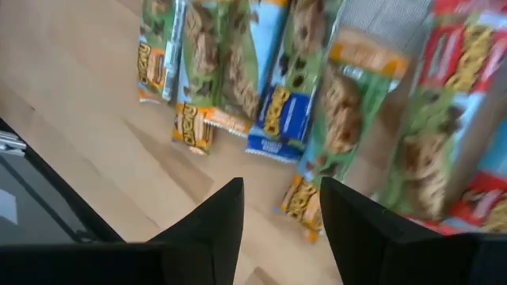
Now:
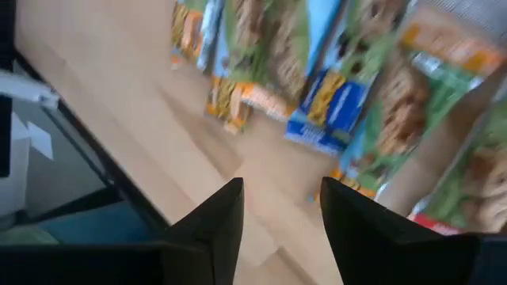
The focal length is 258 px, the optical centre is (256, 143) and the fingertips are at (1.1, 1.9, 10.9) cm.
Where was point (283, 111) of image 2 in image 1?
[243, 127]
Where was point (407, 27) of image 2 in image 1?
[333, 45]
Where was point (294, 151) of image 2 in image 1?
[256, 165]
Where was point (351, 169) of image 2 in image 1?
[307, 172]
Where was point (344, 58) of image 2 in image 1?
[286, 75]
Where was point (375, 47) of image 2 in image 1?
[310, 63]
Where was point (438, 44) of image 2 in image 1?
[359, 57]
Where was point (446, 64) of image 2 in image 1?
[368, 72]
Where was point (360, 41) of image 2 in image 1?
[297, 60]
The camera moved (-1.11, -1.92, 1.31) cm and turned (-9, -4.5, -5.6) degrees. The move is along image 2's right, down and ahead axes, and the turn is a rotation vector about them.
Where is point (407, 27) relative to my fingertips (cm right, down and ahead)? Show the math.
In image 1: (333, 45)
Lens distortion: small
Corrected for the turn = (333, 45) rotated by (9, 4.5, 5.6) degrees = (375, 2)
Parallax in x = 375 − 407 = -32 px
Pixels from centre = 375 − 256 = 119 px
Depth = (focal length × move right − pixels from centre × move ahead) ÷ parallax = (258 × (-1.11) − 119 × 1.31) ÷ (-32) = (-286.38 − 155.89) ÷ (-32) = -442.27 ÷ (-32) = 13.8 cm
Right of the camera ≈ 8.2 cm
Down from the camera ≈ -6.3 cm
Offset = (right, down, depth) − fingertips = (8.2, -6.3, 13.8) − (1.1, 1.9, 10.9) = (7.1, -8.2, 2.9) cm
Is that point where the fingertips would close? no
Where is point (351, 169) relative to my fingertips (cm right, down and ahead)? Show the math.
In image 1: (307, 172)
Lens distortion: small
Corrected for the turn = (307, 172) rotated by (9, 4.5, 5.6) degrees = (327, 137)
Parallax in y = 137 − 169 = -32 px
Pixels from centre = 137 − 143 = -6 px
Depth = (focal length × move down − pixels from centre × move ahead) ÷ parallax = (258 × (-1.92) − (-6) × 1.31) ÷ (-32) = (-495.36 − (-7.86)) ÷ (-32) = -487.5 ÷ (-32) = 15.2 cm
Right of the camera = (x − centre x) × depth ÷ focal length = (351 − 256) × 15.2 ÷ 258 = 5.6 cm
Down from the camera = (y − centre y) × depth ÷ focal length = (169 − 143) × 15.2 ÷ 258 = 1.5 cm
Offset = (right, down, depth) − fingertips = (5.6, 1.5, 15.2) − (1.1, 1.9, 10.9) = (4.5, -0.4, 4.3) cm
Is that point where the fingertips would close? no
